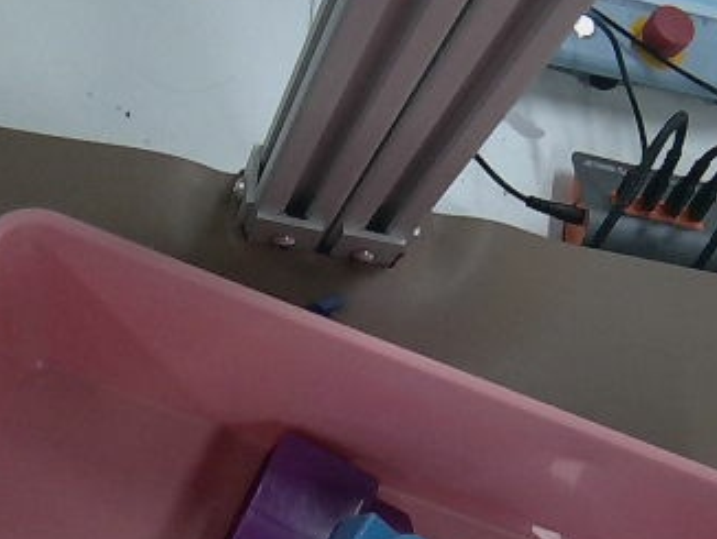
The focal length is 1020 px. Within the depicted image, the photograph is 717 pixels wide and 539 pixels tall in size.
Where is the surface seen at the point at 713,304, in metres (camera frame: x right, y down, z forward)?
(0.164, 0.016, 0.467)

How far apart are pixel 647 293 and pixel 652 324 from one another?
0.015 meters

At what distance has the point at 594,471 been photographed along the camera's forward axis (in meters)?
0.325

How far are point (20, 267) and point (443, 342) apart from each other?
0.181 meters

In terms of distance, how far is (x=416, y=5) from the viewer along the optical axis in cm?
28.7

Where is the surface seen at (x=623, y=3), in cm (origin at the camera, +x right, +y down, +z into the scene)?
(16.0, -16.0, 62.8)

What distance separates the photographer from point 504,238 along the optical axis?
0.444 m

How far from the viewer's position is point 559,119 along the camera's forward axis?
2.029 ft

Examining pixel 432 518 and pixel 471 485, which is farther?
pixel 432 518

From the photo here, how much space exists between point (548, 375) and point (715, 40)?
0.315 m

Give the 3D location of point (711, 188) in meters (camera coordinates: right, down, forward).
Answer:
(0.196, -0.045, 0.566)

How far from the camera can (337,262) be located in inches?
16.32

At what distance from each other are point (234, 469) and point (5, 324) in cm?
10.0

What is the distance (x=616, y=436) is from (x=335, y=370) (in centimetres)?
8.8

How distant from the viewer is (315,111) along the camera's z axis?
330mm

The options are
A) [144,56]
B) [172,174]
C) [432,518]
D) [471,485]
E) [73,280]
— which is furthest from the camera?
[144,56]

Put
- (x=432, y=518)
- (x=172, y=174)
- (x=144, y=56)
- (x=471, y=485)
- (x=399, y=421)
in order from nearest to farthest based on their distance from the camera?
(x=399, y=421), (x=471, y=485), (x=432, y=518), (x=172, y=174), (x=144, y=56)

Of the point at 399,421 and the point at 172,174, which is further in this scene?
the point at 172,174

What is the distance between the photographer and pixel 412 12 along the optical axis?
290 mm

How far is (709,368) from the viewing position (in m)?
0.452

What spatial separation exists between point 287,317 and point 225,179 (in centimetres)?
13.7

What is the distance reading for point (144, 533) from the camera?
351 mm

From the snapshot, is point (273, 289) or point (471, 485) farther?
point (273, 289)
